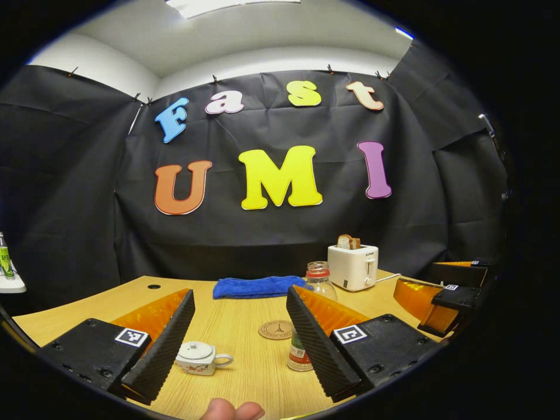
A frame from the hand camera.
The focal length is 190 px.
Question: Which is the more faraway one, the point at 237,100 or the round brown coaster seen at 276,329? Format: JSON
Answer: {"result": "point at 237,100"}

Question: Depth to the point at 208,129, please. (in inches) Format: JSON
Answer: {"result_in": 33.2}

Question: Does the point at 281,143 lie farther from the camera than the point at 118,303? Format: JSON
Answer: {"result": true}

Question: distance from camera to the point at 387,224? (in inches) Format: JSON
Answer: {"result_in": 28.3}

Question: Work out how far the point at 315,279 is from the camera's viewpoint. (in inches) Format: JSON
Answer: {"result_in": 8.1}

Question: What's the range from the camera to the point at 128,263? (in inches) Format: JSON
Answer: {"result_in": 26.2}

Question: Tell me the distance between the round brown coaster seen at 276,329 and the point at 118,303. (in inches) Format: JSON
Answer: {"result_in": 18.1}

